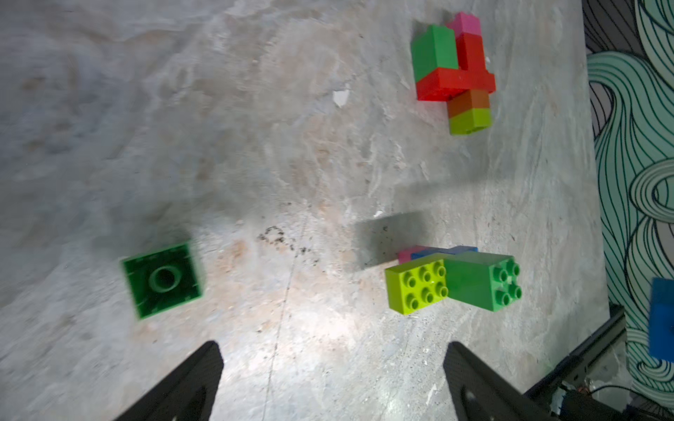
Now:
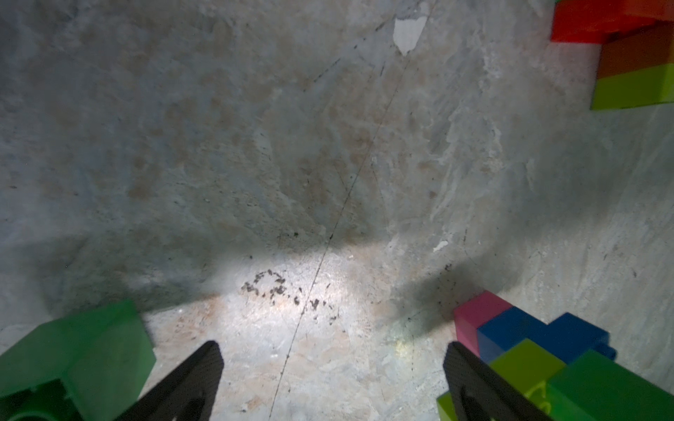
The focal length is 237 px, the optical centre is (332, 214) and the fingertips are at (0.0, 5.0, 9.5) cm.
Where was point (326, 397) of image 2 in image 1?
[316, 323]
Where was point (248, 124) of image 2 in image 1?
[260, 141]
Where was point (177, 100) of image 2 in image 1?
[224, 129]
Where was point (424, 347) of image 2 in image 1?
[379, 286]
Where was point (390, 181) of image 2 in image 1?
[341, 173]
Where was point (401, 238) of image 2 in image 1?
[352, 208]
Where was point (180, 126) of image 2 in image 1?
[225, 142]
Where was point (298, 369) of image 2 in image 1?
[295, 298]
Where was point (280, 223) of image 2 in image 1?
[280, 196]
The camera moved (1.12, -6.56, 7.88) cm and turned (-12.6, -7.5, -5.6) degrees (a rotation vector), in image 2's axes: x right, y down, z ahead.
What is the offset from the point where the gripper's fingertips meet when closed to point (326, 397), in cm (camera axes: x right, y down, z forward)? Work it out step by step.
In image 1: (316, 323)
Lens distortion: small
Corrected for the turn = (316, 323) rotated by (12.6, 7.5, 5.6) degrees = (340, 264)
Parallax in y = 264 - 397 = -133 px
Pixels from centre = 264 - 214 = 50 px
Depth = (focal length * move down - pixels from centre * move ahead) / parallax = (237 * (-6.56) - 50 * 7.88) / (-133) = (-1554.72 - 394) / (-133) = -1948.72 / (-133) = 14.7 cm
Right of the camera ~ -0.4 cm
Down from the camera ~ 10.7 cm
Offset = (right, down, depth) - fingertips = (-0.4, 10.7, 14.7) - (0.0, 5.0, 9.5) = (-0.4, 5.7, 5.2) cm
Between the fingers? no
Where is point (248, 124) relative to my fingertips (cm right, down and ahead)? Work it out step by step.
In image 1: (260, 141)
Lens distortion: small
Corrected for the turn = (260, 141) rotated by (12.6, 7.5, 5.6) degrees = (298, 76)
Parallax in x = 298 - 248 = 50 px
Pixels from centre = 298 - 332 = -34 px
Depth = (focal length * move right - pixels from centre * move ahead) / parallax = (237 * 1.12 - (-34) * 7.88) / 50 = (265.44 - (-267.92)) / 50 = 533.36 / 50 = 10.7 cm
Right of the camera ~ -3.8 cm
Down from the camera ~ -3.8 cm
Offset = (right, down, depth) - fingertips = (-3.8, -3.8, 10.7) - (0.0, 5.0, 9.5) = (-3.8, -8.8, 1.2) cm
Between the fingers? no
